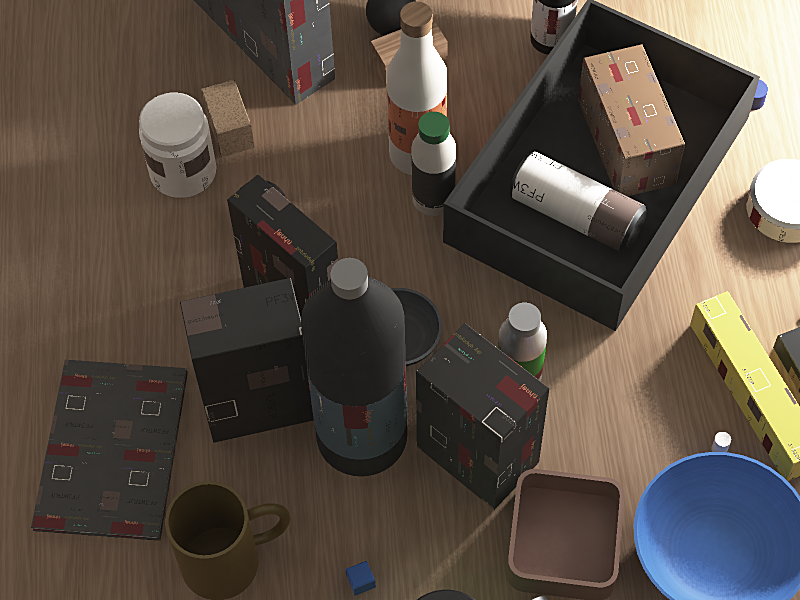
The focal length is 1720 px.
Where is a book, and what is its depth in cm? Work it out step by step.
Position in the image: (110, 450)
Edges: (49, 439), (173, 459)
Size in the image = sqrt((173 - 49)^2 + (459 - 439)^2) = 126 px
True size: about 12.3 cm
Distance from the camera = focal length * true size / size in the image = 1720 * 12.3 / 126 = 167.9 cm
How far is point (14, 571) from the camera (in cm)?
160.0
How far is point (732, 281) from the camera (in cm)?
174.0
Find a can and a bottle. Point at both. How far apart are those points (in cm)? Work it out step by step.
Can: pixel (578, 201), depth: about 172.7 cm
Bottle: pixel (433, 164), depth: about 170.0 cm
Difference across the image: about 15.0 cm
Depth difference = 172.7 - 170.0 = 2.7 cm
Straight-line distance = sqrt(difference across the image^2 + depth difference^2) = sqrt(15.0^2 + 2.7^2) = 15.2 cm
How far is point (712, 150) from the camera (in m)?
1.727
